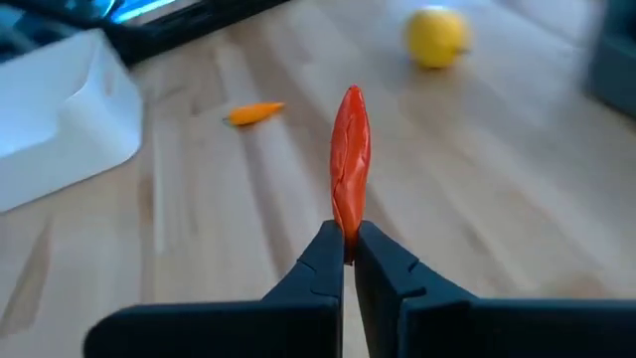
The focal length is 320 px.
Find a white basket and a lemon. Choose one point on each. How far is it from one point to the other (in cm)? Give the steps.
White basket: at (72, 105), depth ≈ 26.5 cm
Lemon: at (435, 34), depth ≈ 28.0 cm
Offset in the image plane ≈ 31.4 cm
Depth offset = 28.0 − 26.5 = 1.5 cm
Distance = √(offset in the image plane² + depth offset²) = √(31.4² + 1.5²) = 31.4 cm
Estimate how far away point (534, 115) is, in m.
0.249
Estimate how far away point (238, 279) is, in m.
0.220
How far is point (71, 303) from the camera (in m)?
0.238
